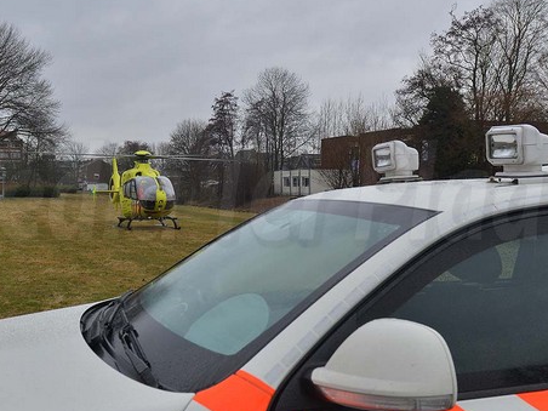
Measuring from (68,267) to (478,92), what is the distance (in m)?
29.3

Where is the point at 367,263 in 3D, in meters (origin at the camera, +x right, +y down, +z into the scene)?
(0.26, 0.16, 1.61)

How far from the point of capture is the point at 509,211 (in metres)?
1.73

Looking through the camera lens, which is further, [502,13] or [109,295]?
[502,13]

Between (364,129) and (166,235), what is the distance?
15.6 m

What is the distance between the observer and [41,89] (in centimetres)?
4876

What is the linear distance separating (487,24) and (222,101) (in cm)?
2949

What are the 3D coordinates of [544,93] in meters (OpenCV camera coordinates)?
(13.53, -5.57, 28.66)

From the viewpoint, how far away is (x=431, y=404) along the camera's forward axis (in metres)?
1.31

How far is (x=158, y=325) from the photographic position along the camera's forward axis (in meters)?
2.00

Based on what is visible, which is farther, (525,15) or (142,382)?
(525,15)

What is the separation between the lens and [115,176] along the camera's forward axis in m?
25.9

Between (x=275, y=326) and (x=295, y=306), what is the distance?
9 centimetres

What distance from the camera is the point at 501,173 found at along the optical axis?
207 cm

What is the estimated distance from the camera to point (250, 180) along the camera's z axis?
1838 inches

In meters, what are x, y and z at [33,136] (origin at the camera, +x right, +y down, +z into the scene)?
(-19.81, -5.71, 48.70)

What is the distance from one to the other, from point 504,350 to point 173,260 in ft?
47.5

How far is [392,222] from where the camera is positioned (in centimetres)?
182

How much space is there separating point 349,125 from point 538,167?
110ft

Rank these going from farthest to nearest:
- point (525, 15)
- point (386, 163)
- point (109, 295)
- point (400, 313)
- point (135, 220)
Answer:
point (525, 15), point (135, 220), point (109, 295), point (386, 163), point (400, 313)

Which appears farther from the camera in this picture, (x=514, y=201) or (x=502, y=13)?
(x=502, y=13)

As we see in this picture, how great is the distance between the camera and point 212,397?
1451 mm

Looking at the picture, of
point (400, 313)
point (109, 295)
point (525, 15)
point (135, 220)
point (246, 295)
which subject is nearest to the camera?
point (400, 313)
